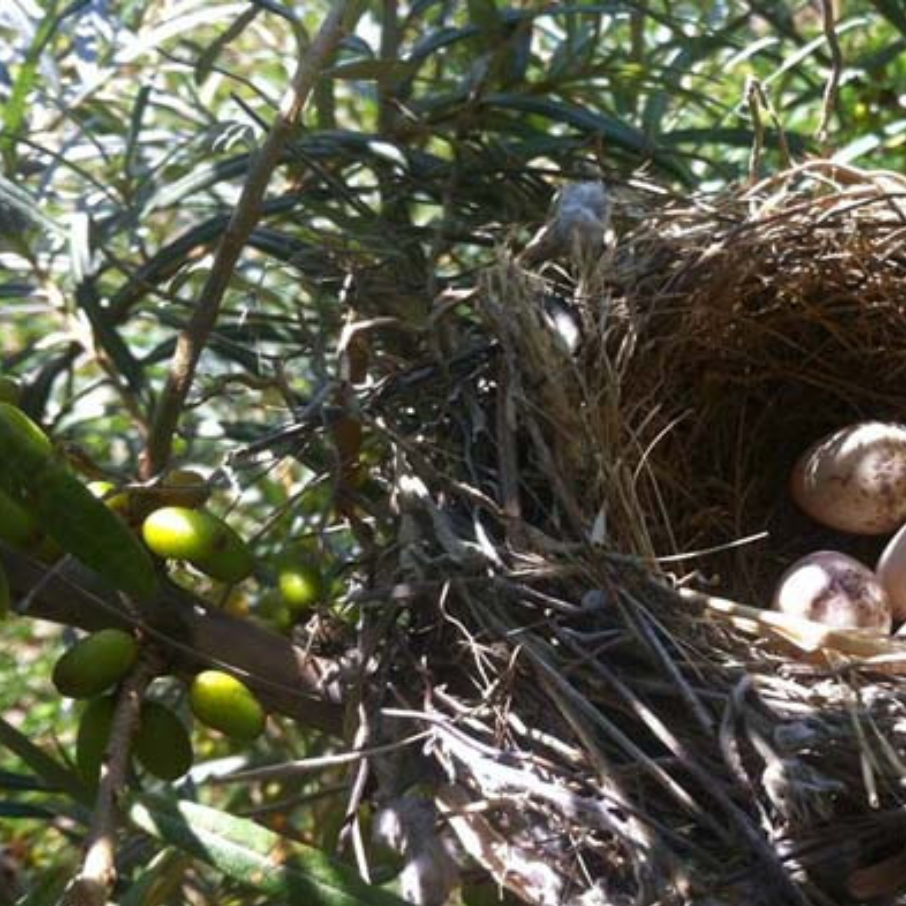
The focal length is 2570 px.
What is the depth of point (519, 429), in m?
0.378
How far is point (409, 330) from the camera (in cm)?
38.5
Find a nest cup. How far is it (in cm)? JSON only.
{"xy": [902, 349], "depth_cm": 45.3}
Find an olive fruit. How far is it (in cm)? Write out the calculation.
Position in the image: (197, 542)
Edges: (146, 517), (252, 565)
Apparent size = sqrt((252 - 146)**2 + (565 - 517)**2) = 116 px
True size ~ 1.4 cm
Distance = focal length * true size / apparent size = 2570 * 1.4 / 116 = 31.0 cm
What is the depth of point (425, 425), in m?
0.371
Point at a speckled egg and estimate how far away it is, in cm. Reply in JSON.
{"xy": [865, 478], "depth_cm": 44.4}
